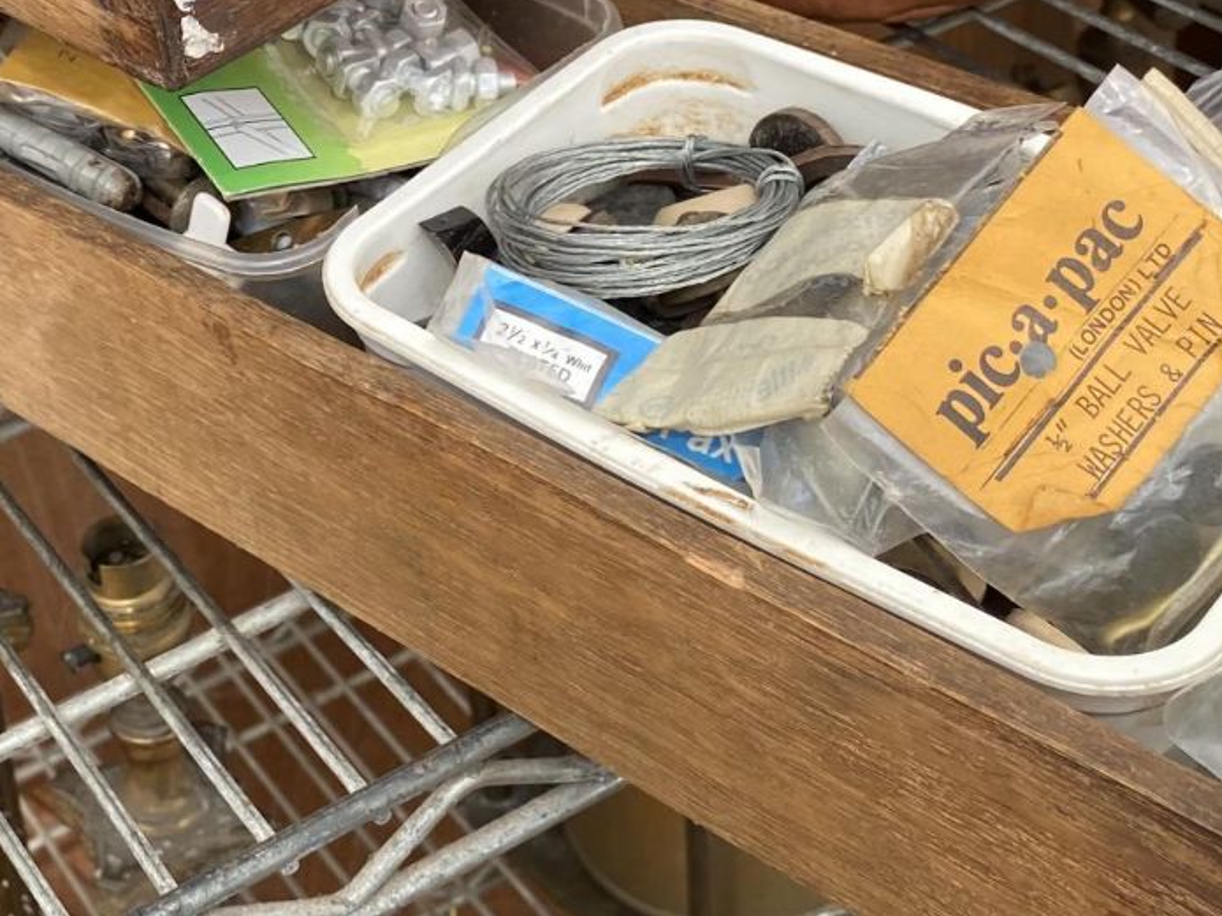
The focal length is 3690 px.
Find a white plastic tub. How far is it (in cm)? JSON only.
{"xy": [730, 102], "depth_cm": 82.0}
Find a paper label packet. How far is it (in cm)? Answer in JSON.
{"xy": [1069, 334], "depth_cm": 67.7}
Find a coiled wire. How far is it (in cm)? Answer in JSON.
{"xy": [639, 241], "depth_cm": 74.8}
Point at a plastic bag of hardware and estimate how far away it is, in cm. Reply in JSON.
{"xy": [1198, 315], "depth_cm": 68.6}
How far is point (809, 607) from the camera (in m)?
0.654
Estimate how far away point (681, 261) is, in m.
0.747
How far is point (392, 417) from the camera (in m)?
0.717
